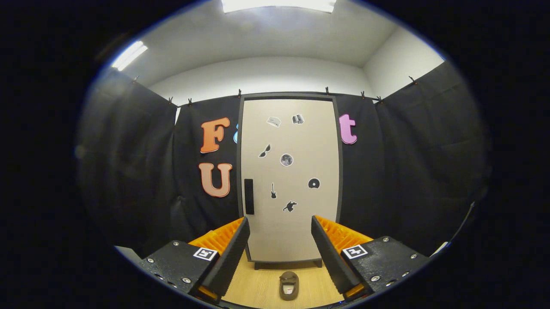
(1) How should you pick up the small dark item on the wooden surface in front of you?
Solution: Close your jaws gently around its sides and lift it straight up.
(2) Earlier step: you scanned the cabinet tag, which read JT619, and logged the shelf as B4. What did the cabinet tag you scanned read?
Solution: JT619
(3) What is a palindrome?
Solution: A palindrome is a word or phrase that reads the same forwards and backwards.
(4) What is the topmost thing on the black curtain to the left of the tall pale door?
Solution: An orange letter F
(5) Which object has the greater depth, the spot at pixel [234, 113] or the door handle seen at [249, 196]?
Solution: the spot at pixel [234, 113]
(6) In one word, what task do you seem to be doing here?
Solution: Tidying
